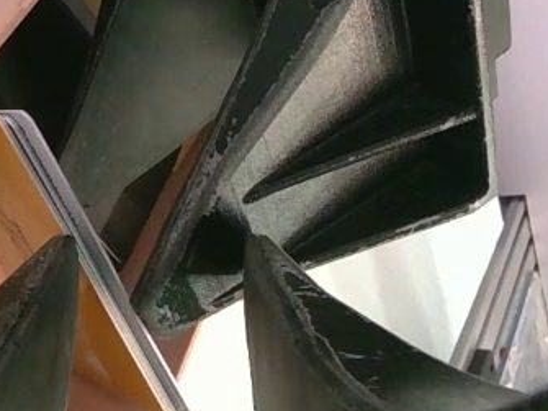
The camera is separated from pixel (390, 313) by 432 mm.
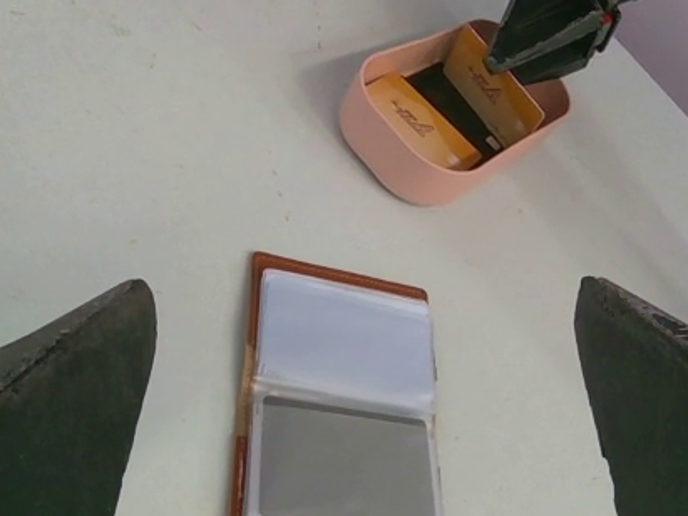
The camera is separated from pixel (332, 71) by 493 mm.
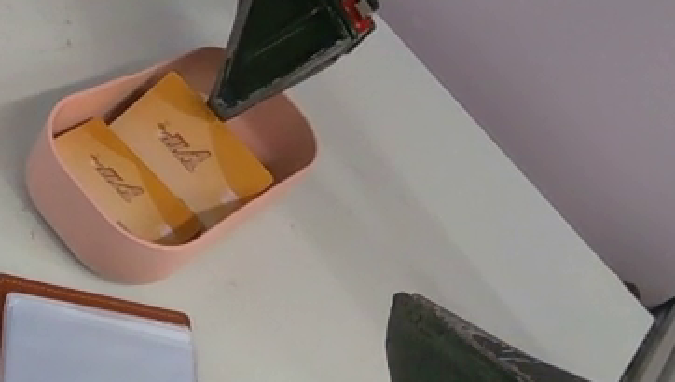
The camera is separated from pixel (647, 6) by 743 mm.
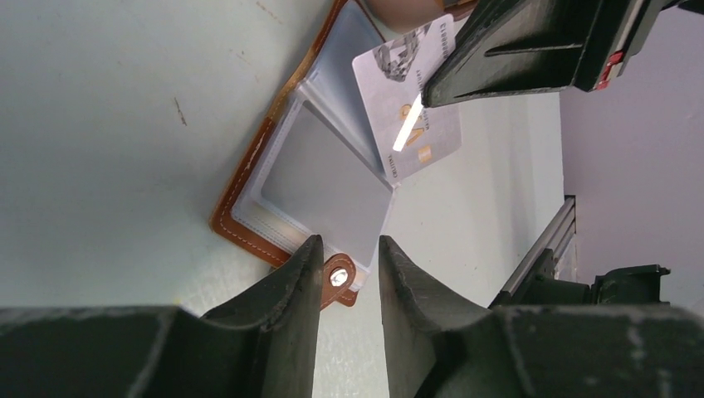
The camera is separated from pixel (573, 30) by 180 mm.
